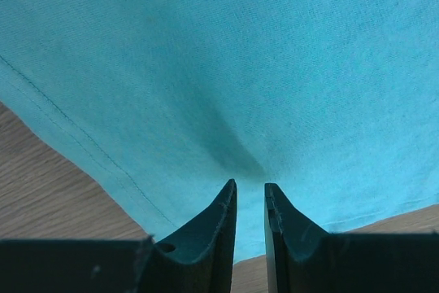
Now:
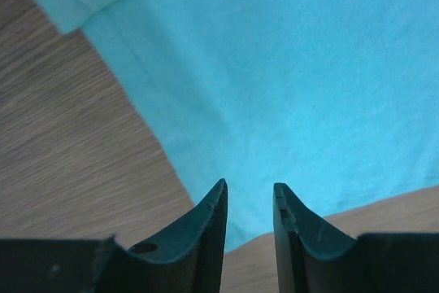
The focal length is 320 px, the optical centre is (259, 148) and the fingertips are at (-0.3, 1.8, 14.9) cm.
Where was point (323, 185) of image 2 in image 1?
[310, 209]
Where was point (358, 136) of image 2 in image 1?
[352, 154]
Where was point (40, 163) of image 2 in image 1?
out of view
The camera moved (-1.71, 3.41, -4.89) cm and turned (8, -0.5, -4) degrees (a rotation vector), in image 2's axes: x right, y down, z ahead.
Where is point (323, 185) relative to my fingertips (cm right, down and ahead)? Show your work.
In image 1: (310, 209)
Lens distortion: small
Corrected for the turn = (310, 209) rotated by (-8, 0.5, 4) degrees = (309, 261)
Disparity in y = 261 - 185 = 76 px
Pixels from centre = 261 - 148 = 113 px
Depth = (focal length · move down - pixels from centre · move ahead) / disparity = (320 · 3.41 - 113 · (-4.89)) / 76 = (1091.2 - (-552.57)) / 76 = 1643.77 / 76 = 21.6 cm
Right of the camera = (x - centre x) · depth / focal length = (323 - 259) · 21.6 / 320 = 4.3 cm
Down from the camera = (y - centre y) · depth / focal length = (185 - 148) · 21.6 / 320 = 2.5 cm
Offset = (right, down, depth) - fingertips = (4.3, 2.5, 21.6) - (-0.3, 1.8, 14.9) = (4.6, 0.7, 6.7) cm
Is that point where the fingertips would close? no
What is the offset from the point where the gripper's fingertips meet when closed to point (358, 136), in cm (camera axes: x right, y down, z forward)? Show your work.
In image 1: (352, 154)
Lens distortion: small
Corrected for the turn = (352, 154) rotated by (-8, 0.5, 4) degrees = (354, 206)
Disparity in y = 206 - 136 = 70 px
Pixels from centre = 206 - 148 = 58 px
Depth = (focal length · move down - pixels from centre · move ahead) / disparity = (320 · 3.41 - 58 · (-4.89)) / 70 = (1091.2 - (-283.62)) / 70 = 1374.82 / 70 = 19.6 cm
Right of the camera = (x - centre x) · depth / focal length = (358 - 259) · 19.6 / 320 = 6.1 cm
Down from the camera = (y - centre y) · depth / focal length = (136 - 148) · 19.6 / 320 = -0.7 cm
Offset = (right, down, depth) - fingertips = (6.1, -0.7, 19.6) - (-0.3, 1.8, 14.9) = (6.4, -2.5, 4.7) cm
Is that point where the fingertips would close? no
